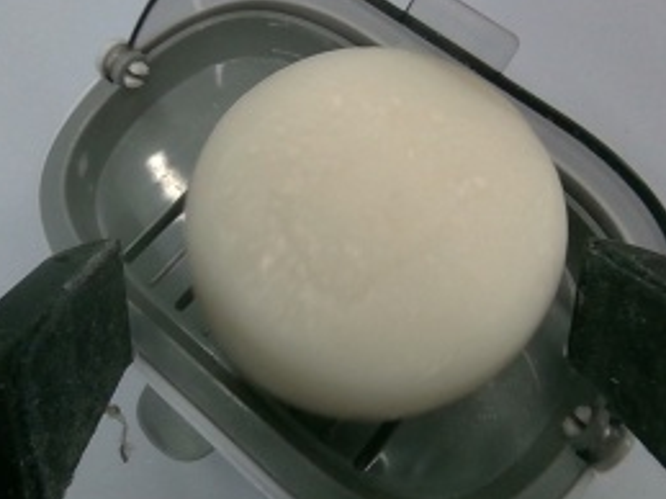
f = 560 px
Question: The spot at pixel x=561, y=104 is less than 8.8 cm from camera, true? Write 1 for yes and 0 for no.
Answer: 0

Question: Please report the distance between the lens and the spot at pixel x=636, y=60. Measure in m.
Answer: Estimated at 0.160 m.

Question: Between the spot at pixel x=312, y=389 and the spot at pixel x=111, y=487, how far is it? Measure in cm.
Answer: Approximately 10.0 cm.

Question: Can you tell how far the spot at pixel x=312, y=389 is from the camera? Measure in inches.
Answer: 3.4 in.

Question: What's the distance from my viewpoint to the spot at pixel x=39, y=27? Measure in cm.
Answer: 18.5 cm, roughly.

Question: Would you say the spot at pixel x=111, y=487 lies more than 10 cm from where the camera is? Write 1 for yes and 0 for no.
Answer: 1

